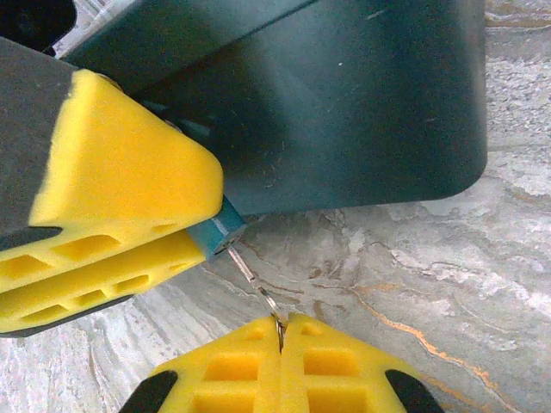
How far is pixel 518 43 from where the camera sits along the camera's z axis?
5.03 inches

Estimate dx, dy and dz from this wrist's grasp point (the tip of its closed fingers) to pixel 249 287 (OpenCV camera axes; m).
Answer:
(-0.013, -0.001, 0.049)

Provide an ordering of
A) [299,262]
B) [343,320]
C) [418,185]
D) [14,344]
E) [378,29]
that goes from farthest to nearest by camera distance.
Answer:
1. [14,344]
2. [299,262]
3. [343,320]
4. [418,185]
5. [378,29]

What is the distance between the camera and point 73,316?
103 millimetres

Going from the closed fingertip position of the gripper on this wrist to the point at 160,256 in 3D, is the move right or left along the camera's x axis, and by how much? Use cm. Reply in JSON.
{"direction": "left", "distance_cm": 3.3}

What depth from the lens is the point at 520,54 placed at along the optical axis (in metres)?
0.125

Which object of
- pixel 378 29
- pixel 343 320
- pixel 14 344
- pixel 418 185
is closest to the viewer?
pixel 378 29

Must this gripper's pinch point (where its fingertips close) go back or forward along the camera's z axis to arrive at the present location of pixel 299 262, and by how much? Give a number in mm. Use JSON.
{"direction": "forward", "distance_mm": 41}

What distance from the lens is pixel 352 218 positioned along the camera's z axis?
131 mm

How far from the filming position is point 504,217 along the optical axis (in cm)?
10.3

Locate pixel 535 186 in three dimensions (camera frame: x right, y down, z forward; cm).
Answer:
(7.9, -0.6, 10.2)

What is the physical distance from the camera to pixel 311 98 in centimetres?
7.7

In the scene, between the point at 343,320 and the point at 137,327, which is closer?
the point at 343,320

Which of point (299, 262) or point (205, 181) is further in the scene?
point (299, 262)

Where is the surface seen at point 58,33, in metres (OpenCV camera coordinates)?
(-0.085, -0.068, 0.130)

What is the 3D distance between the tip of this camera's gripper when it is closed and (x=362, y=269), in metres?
0.041

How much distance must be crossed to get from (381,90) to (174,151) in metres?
0.048

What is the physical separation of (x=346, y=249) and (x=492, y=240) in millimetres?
47

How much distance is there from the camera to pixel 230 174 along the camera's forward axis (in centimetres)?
10.4

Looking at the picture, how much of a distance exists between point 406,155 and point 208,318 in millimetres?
108

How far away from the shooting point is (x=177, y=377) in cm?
6.2

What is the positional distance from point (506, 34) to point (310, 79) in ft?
0.362

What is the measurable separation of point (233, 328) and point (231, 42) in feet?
0.351

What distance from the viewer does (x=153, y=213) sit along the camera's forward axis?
69mm

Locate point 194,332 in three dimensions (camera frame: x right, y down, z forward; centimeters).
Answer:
(-3.6, 5.5, 14.7)

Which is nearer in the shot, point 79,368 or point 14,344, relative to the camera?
point 79,368

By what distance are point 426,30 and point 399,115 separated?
1.8cm
